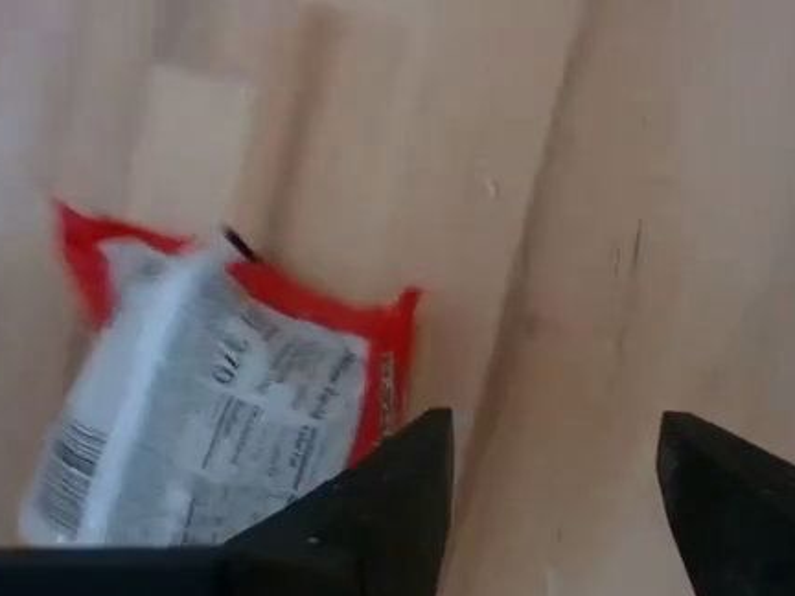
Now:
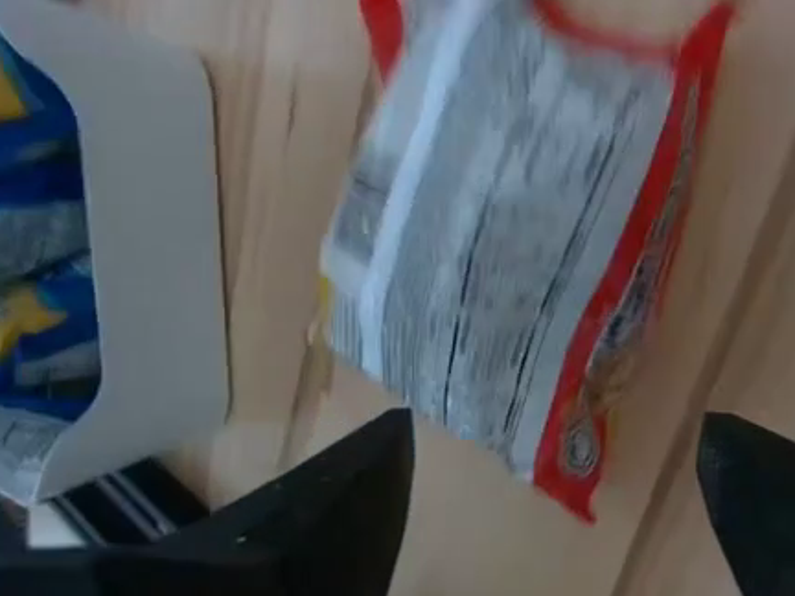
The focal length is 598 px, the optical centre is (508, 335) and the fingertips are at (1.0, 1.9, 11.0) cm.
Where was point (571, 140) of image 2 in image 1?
[276, 428]
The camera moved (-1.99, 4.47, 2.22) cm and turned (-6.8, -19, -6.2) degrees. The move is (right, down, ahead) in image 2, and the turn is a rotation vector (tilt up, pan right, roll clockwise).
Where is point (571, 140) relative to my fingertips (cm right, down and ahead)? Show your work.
In image 1: (276, 428)
Lens distortion: small
Without the rotation = (276, 428) rotated by (6.8, 19, 6.2) degrees = (482, 339)
Disparity in y = 339 - 140 = 199 px
Pixels from centre = 339 - 335 = 4 px
Depth = (focal length * move down - pixels from centre * move ahead) / disparity = (598 * 4.47 - 4 * 2.22) / 199 = (2673.06 - 8.88) / 199 = 2664.18 / 199 = 13.4 cm
Right of the camera = (x - centre x) * depth / focal length = (571 - 508) * 13.4 / 598 = 1.4 cm
Down from the camera = (y - centre y) * depth / focal length = (140 - 335) * 13.4 / 598 = -4.4 cm
From the fingertips = (right, down, depth) - fingertips = (1.4, -4.4, 13.4) - (1.0, 1.9, 11.0) = (0.4, -6.3, 2.4) cm
Between the fingers? no
